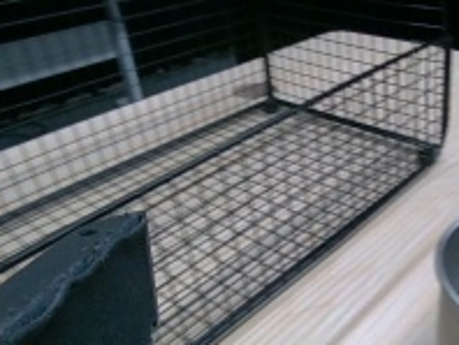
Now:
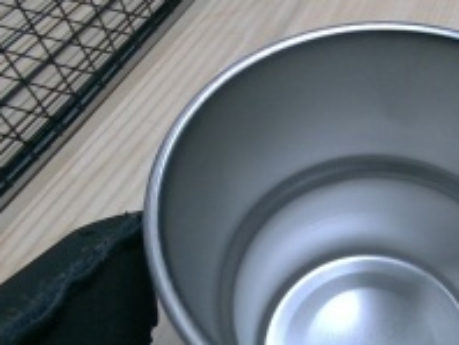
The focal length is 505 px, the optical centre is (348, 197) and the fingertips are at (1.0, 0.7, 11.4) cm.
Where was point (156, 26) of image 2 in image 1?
[384, 201]
